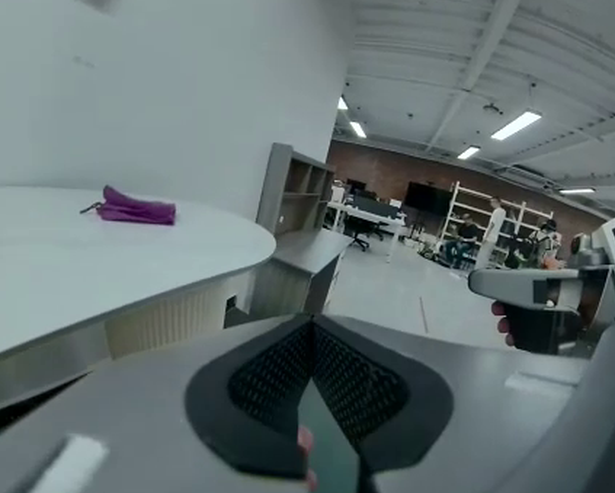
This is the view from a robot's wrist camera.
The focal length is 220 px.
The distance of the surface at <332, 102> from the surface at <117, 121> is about 70.4 inches.
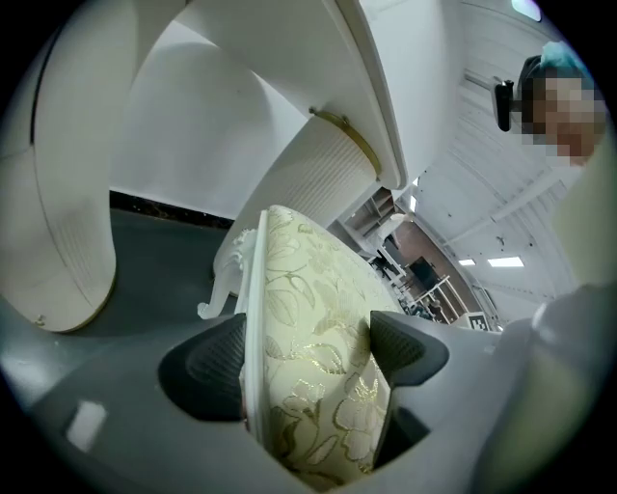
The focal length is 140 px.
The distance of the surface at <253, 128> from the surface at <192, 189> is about 21.0 inches.
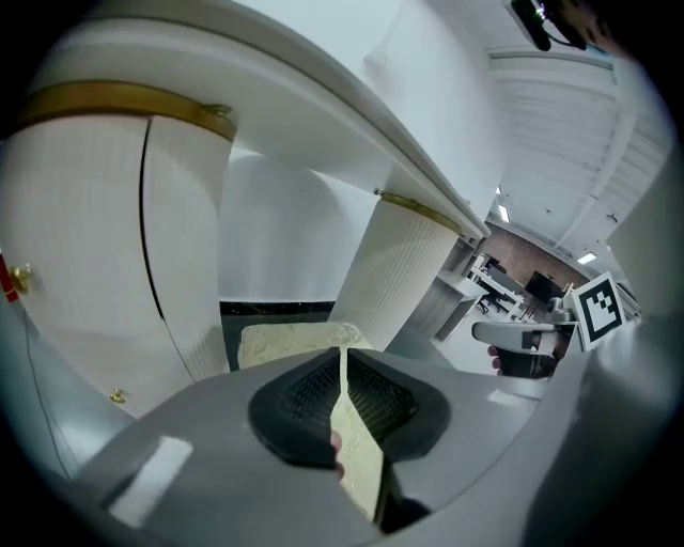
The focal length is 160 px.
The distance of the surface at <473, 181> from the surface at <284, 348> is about 70.3 inches.
